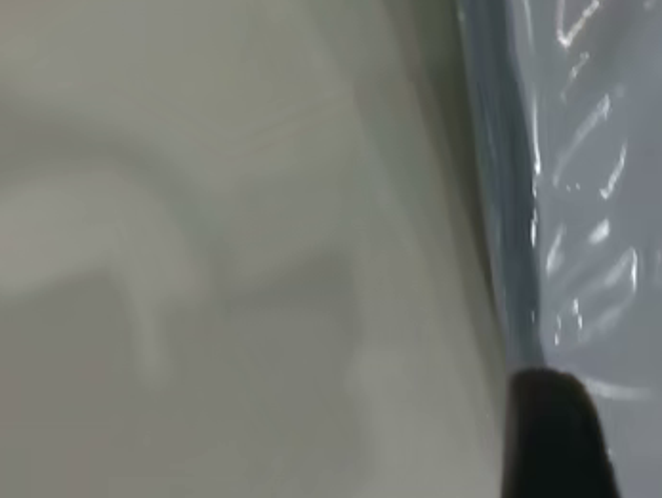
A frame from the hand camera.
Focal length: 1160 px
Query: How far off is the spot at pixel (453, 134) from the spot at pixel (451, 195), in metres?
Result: 0.014 metres
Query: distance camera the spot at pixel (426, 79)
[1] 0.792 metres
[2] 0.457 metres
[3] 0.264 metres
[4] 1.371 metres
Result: 3
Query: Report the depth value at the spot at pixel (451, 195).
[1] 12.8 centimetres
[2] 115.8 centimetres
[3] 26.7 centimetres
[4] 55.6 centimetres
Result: 3
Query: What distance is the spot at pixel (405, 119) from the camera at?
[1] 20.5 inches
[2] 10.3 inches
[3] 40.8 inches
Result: 2
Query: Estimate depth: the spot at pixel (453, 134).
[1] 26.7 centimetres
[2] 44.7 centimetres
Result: 1
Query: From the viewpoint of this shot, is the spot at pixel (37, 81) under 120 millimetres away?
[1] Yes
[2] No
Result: 2
